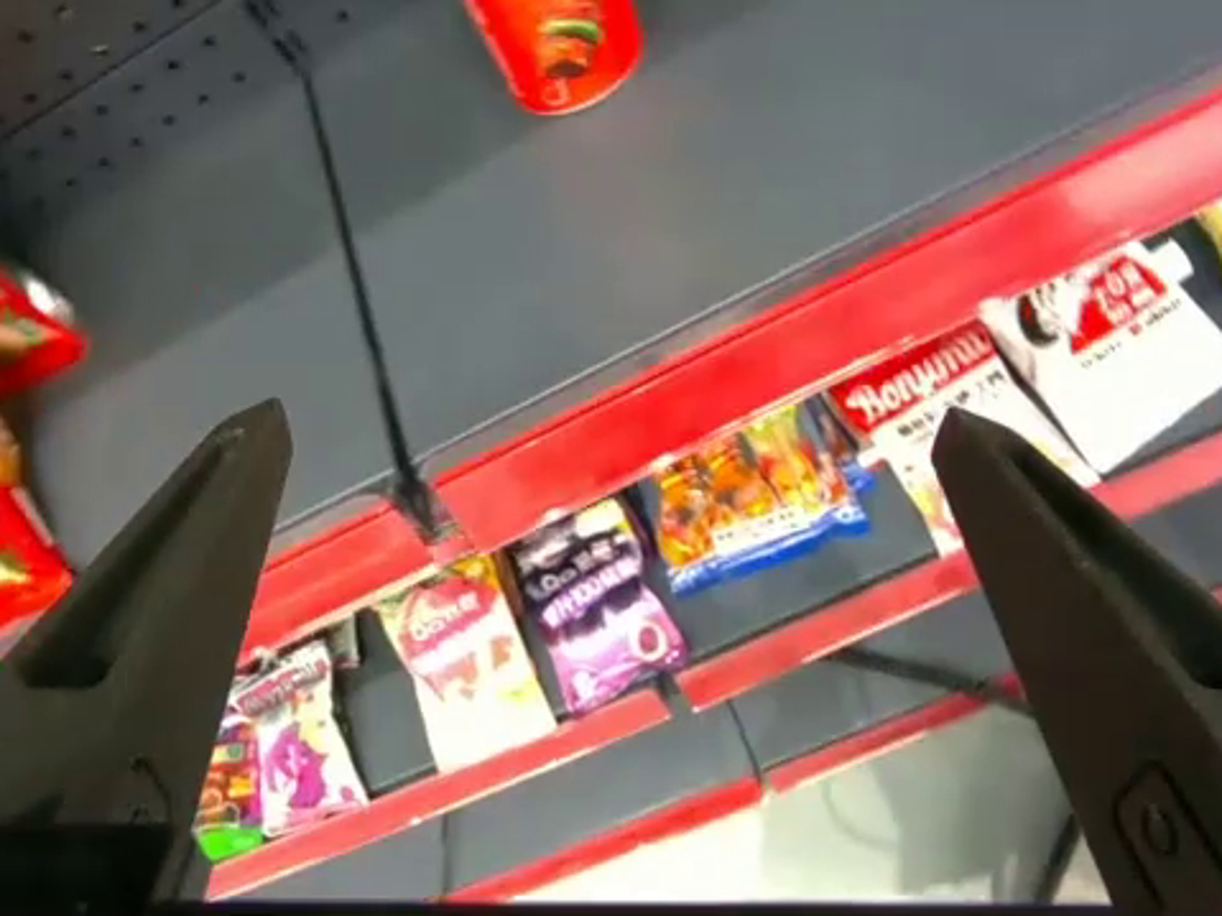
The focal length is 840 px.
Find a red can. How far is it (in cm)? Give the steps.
Pixel: (565, 39)
Endpoints: (493, 56), (639, 56)
Span in the image = 639 - 493 = 146 px
True span ≈ 6.3 cm
Depth = focal length * true span / span in the image = 840 * 6.3 / 146 = 36.2 cm
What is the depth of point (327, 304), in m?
0.378
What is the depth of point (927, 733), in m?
0.951
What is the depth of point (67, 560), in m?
0.371
